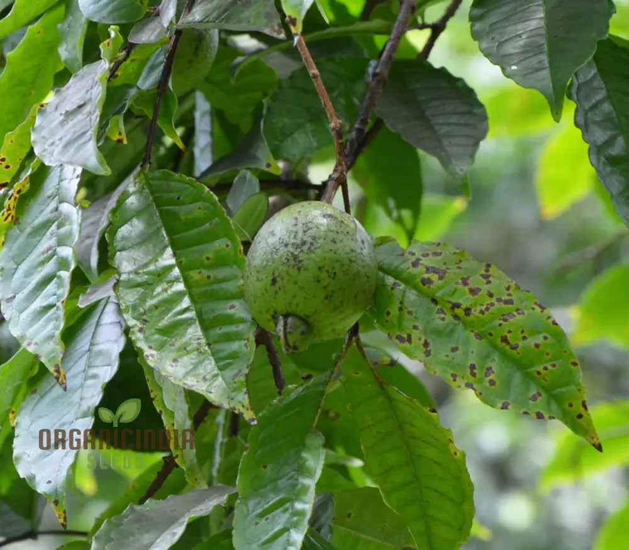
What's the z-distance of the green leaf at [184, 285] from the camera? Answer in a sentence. Its depth is about 0.543 m.
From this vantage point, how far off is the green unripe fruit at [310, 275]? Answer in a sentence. It's 0.513 m away.
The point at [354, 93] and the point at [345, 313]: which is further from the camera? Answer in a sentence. The point at [354, 93] is the more distant one.
